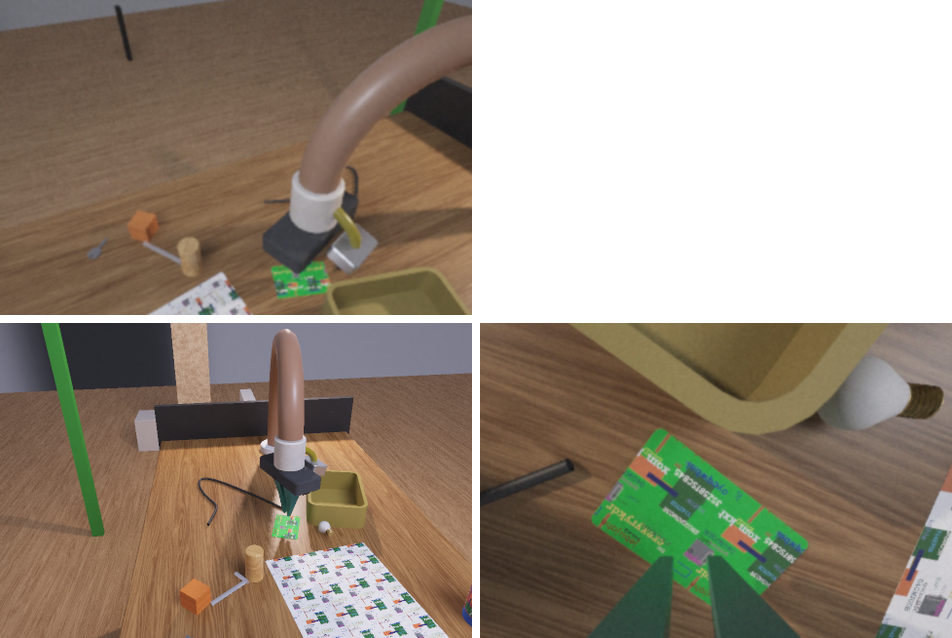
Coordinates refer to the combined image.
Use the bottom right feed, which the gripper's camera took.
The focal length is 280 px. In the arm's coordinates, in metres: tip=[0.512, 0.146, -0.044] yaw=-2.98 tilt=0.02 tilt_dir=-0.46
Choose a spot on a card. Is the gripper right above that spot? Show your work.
Card: at (694, 518)
Spot straight below the gripper: (690, 528)
Gap right in the picture ~ 0.002 m
Gap up in the picture ~ 0.006 m
Picture right, in the arm's axes = (cos(yaw), sin(yaw)) = (cos(-2.98), sin(-2.98)) = (-0.987, -0.161)
Picture up, in the arm's axes = (-sin(yaw), cos(yaw)) = (0.161, -0.987)
Move = gap right * picture right + gap up * picture up = 0.002 * (-0.987, -0.161) + 0.006 * (0.161, -0.987) = (-0.001, -0.006) m
New position = tip + move = (0.512, 0.146) + (-0.001, -0.006) = (0.511, 0.140) m
Length of the move = sqrt((-0.001)**2 + (-0.006)**2) = 0.006 m
Lined up (within 0.02 m)? 0.006 < 0.02, so yes
